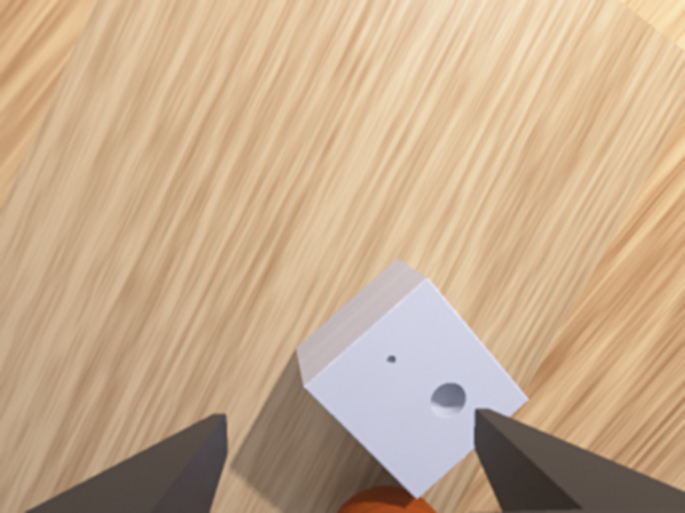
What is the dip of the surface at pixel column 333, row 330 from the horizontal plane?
Approximately 90°
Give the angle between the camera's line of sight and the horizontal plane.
Approximately 76°
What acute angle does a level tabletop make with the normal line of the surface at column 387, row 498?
Approximately 5°
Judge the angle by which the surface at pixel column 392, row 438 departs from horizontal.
Approximately 0°
